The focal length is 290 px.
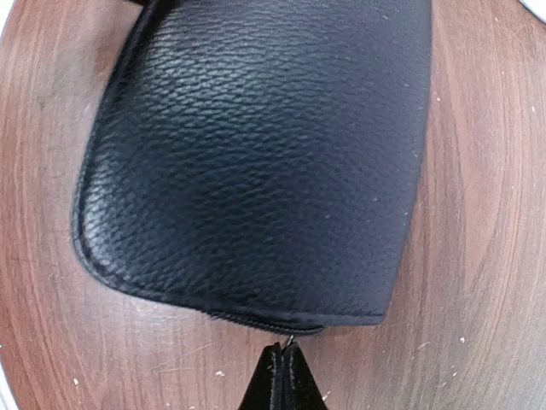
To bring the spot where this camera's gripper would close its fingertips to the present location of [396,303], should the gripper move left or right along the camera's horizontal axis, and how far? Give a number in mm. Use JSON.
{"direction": "right", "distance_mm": 50}

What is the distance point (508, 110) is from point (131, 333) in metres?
0.214

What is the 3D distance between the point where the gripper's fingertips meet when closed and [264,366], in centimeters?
1.8

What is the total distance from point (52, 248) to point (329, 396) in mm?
149

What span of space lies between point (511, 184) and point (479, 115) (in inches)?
1.54

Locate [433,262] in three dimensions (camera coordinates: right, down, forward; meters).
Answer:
(0.069, 0.026, 0.113)

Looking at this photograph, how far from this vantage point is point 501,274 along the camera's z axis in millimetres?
114

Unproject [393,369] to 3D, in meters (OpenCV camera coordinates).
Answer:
(0.055, 0.079, 0.114)

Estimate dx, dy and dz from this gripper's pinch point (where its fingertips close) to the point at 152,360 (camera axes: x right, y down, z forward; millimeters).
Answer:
(-59, 18, 19)

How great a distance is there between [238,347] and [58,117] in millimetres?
134

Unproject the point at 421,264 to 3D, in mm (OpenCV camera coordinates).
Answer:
(62, 26, 112)

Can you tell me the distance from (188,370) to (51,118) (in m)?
0.135

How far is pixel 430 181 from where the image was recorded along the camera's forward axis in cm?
11.1

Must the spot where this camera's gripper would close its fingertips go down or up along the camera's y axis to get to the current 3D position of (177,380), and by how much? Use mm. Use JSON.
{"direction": "down", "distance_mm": 28}

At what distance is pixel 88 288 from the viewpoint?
109 mm

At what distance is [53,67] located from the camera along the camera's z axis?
104mm

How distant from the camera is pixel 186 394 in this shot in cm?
11.2

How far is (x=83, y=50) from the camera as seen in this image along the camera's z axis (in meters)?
0.104

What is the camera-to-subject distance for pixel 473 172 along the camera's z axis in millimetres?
112

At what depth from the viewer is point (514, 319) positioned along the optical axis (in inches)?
4.57

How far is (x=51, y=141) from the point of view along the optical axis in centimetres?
10.6
